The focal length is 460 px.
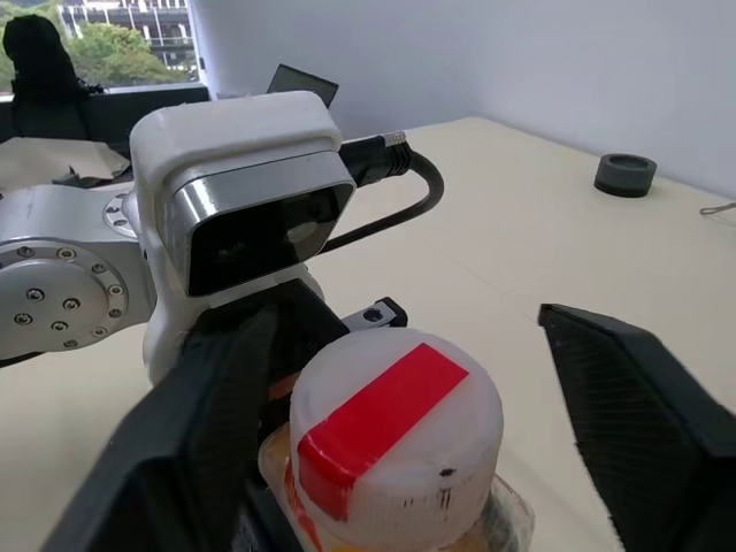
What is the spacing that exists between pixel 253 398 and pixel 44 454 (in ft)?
0.885

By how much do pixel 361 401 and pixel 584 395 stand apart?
4.2 centimetres

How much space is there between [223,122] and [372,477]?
0.279 ft

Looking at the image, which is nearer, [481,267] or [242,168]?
[242,168]

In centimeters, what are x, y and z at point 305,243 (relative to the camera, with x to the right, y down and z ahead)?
(-1.8, -1.0, 13.7)

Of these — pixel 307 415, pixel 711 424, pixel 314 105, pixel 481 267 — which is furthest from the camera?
pixel 481 267

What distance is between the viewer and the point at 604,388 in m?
0.079

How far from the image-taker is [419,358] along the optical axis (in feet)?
0.321

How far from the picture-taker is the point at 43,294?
0.175 meters

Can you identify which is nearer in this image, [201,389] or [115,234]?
[201,389]

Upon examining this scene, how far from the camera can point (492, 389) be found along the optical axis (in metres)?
0.095

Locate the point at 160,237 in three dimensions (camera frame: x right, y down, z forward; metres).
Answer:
(-0.055, -0.011, 0.121)

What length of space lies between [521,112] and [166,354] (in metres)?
0.791

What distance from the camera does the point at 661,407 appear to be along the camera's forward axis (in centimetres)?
6.6

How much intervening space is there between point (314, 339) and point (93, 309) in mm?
105

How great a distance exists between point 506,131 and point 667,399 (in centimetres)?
81.7

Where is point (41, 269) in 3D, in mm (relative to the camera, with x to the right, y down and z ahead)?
(-122, -3, 170)

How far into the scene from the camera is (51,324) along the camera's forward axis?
0.184m

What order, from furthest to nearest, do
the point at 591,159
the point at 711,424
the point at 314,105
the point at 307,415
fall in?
the point at 591,159 → the point at 314,105 → the point at 307,415 → the point at 711,424

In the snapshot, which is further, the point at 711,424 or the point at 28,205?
the point at 28,205

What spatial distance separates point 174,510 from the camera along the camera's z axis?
0.214 feet

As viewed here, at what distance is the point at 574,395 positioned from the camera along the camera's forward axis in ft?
0.292

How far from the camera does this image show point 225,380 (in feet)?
0.244
